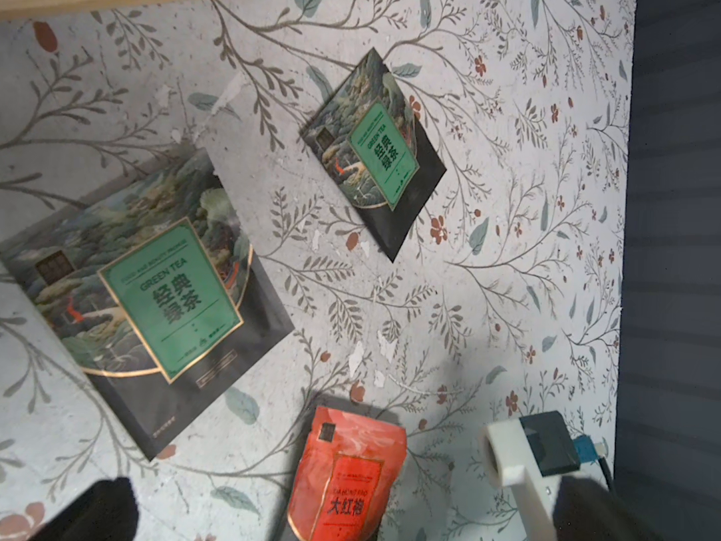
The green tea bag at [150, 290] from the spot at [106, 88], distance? 0.072 meters
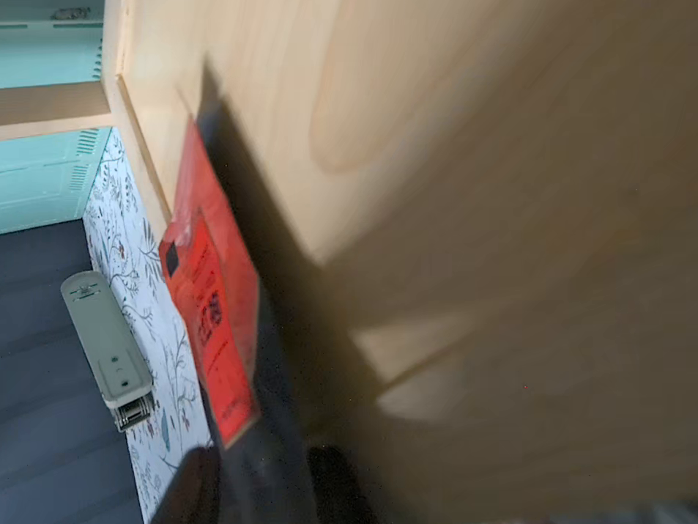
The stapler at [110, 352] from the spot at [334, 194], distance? 0.323 meters
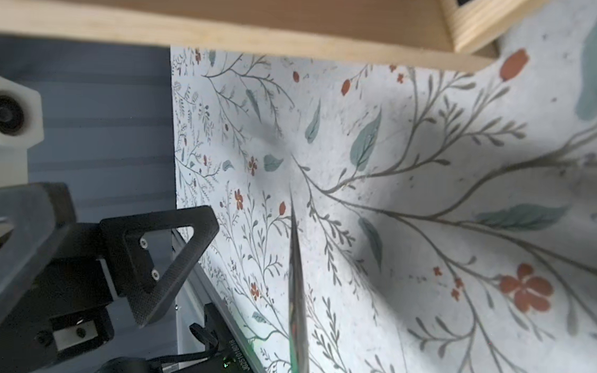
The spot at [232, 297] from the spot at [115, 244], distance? 0.172 meters
